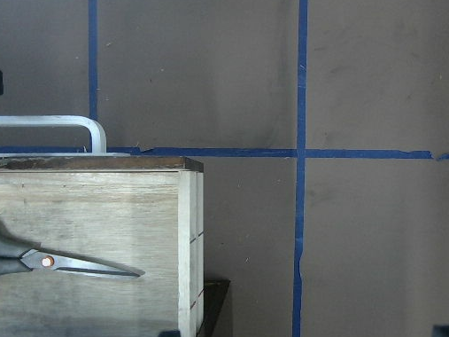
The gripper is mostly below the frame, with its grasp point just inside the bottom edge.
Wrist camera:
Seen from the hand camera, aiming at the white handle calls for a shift up.
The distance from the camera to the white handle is 46.5 centimeters.
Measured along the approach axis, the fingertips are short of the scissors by 20.4 centimeters.
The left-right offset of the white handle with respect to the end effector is 22.3 centimeters to the left.
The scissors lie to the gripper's left.
